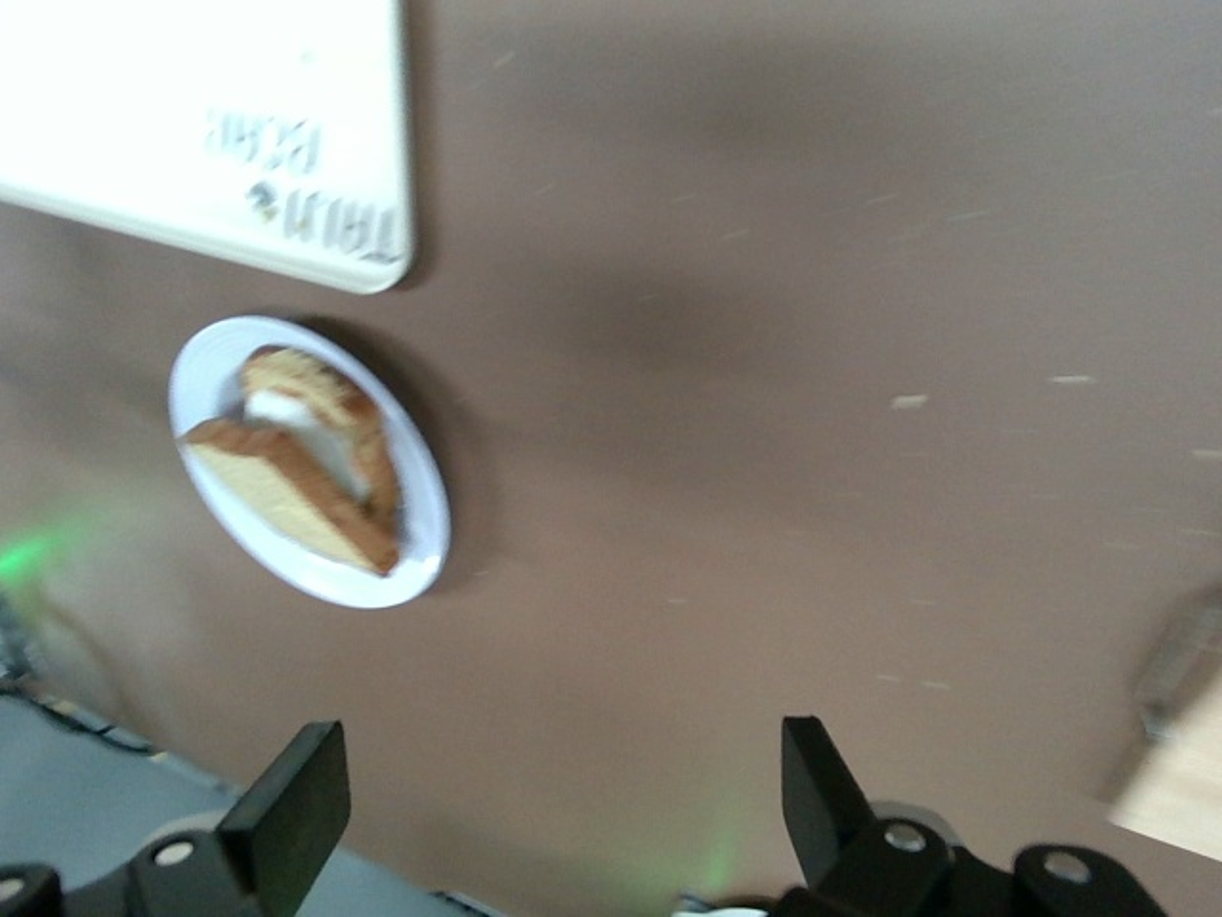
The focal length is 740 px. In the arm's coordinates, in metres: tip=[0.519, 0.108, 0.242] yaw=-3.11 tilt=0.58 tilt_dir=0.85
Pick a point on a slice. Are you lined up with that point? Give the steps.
Slice: at (260, 463)
Spot straight below the gripper: (791, 349)
Error right in the picture ~ -0.267 m
Error up in the picture ~ -0.071 m
Picture right, in the arm's axes = (cos(yaw), sin(yaw)) = (cos(-3.11), sin(-3.11)) = (-1.000, -0.032)
Picture up, in the arm's axes = (-sin(yaw), cos(yaw)) = (0.032, -1.000)
Move = error right * picture right + error up * picture up = -0.267 * (-1.000, -0.032) + (-0.071) * (0.032, -1.000) = (0.265, 0.080) m
Target = tip + move = (0.519, 0.108) + (0.265, 0.080) = (0.784, 0.188) m
Length of the move = sqrt(0.265**2 + 0.080**2) = 0.277 m
Lined up (within 0.02 m)? 0.277 >= 0.02, so no
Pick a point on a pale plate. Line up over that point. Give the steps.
Pale plate: at (205, 390)
Spot straight below the gripper: (791, 349)
Error right in the picture ~ -0.376 m
Error up in the picture ~ -0.069 m
Picture right, in the arm's axes = (cos(yaw), sin(yaw)) = (cos(-3.11), sin(-3.11)) = (-1.000, -0.032)
Picture up, in the arm's axes = (-sin(yaw), cos(yaw)) = (0.032, -1.000)
Move = error right * picture right + error up * picture up = -0.376 * (-1.000, -0.032) + (-0.069) * (0.032, -1.000) = (0.374, 0.081) m
Target = tip + move = (0.519, 0.108) + (0.374, 0.081) = (0.893, 0.189) m
Length of the move = sqrt(0.374**2 + 0.081**2) = 0.383 m
Already lined up (within 0.02 m)? 0.383 >= 0.02, so no
